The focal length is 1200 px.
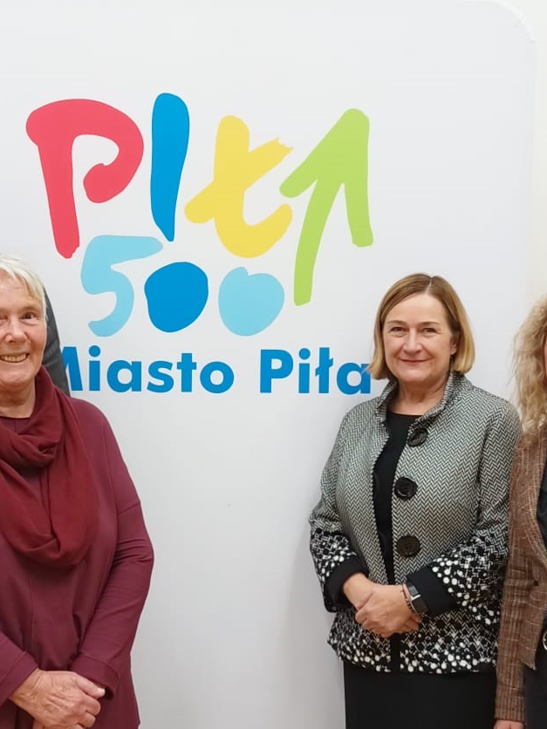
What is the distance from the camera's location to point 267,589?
269 centimetres

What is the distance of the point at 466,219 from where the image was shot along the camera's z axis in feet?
8.94

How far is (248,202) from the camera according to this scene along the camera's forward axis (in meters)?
2.69

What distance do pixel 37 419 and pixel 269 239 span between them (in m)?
0.84

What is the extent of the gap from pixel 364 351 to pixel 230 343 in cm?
30

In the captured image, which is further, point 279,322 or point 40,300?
point 279,322

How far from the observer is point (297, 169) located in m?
2.70

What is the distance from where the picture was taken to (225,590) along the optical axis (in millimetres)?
2684

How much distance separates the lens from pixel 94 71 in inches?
104

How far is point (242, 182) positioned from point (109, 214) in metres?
0.30

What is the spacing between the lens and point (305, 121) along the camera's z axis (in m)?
2.69

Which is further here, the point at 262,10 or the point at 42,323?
the point at 262,10

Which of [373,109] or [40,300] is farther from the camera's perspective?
[373,109]

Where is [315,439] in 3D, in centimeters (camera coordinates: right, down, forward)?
(9, 17, 270)

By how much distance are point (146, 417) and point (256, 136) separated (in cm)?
67

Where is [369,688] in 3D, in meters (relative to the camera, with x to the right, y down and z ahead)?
(0.20, 0.66, 2.43)

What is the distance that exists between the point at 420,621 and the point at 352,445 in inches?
15.4

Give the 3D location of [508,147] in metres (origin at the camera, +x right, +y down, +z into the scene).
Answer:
(0.52, -0.48, 2.73)

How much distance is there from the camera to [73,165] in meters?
2.64

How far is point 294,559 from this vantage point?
8.86ft

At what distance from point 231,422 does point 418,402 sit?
0.45 metres
